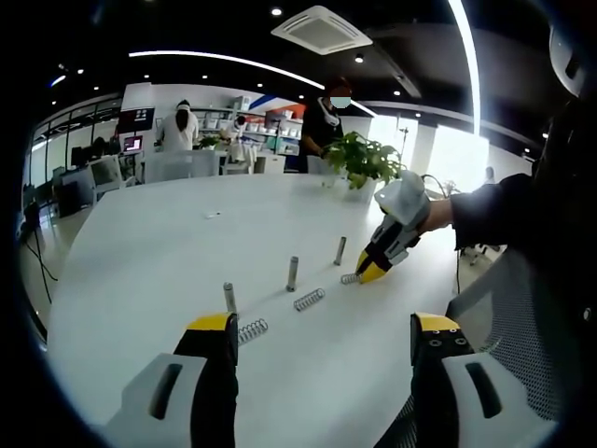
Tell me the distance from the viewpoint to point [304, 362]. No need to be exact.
19 centimetres, roughly.
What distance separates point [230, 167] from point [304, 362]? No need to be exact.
roughly 295 centimetres
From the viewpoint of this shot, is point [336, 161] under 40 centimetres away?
no
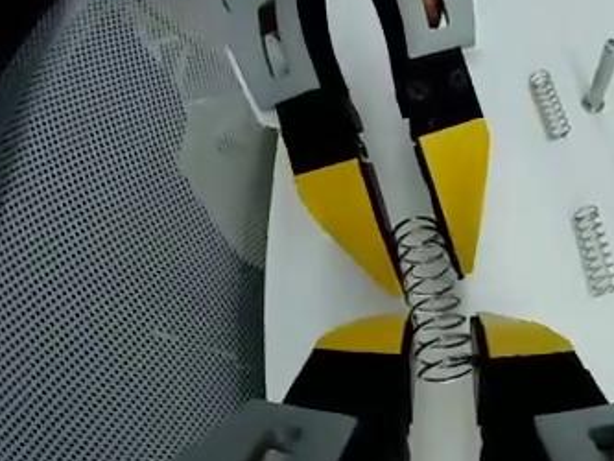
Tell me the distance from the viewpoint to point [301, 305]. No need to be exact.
23 centimetres, roughly.
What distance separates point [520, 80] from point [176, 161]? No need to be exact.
roughly 26 centimetres
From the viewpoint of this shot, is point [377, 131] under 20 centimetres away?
no
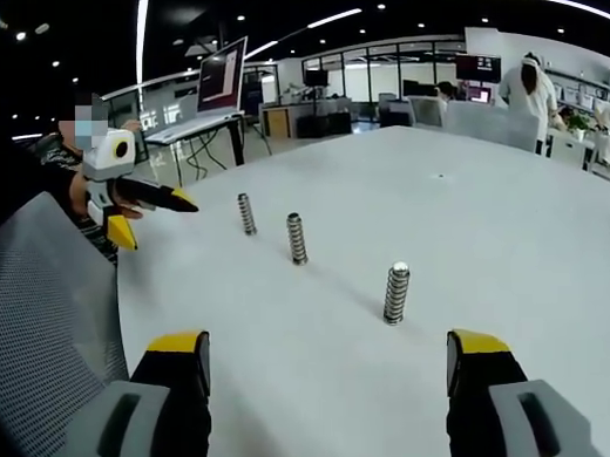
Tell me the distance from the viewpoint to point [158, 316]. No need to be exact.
22 centimetres, roughly.
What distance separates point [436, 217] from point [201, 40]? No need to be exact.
roughly 660 centimetres
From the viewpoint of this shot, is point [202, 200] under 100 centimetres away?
yes
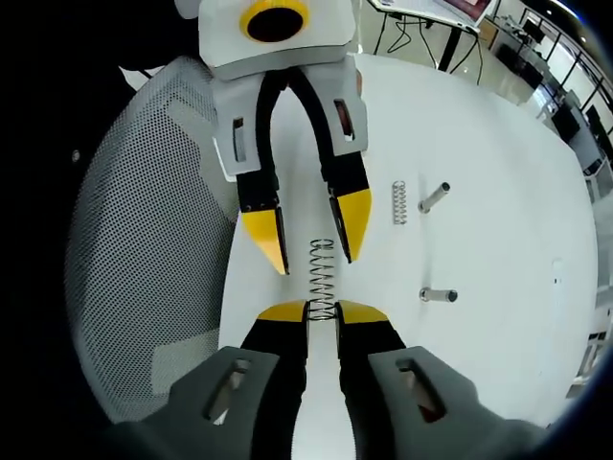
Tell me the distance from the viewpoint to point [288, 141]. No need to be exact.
28 centimetres, roughly.
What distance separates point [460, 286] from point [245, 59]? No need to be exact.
roughly 29 centimetres
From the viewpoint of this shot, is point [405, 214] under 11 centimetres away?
no
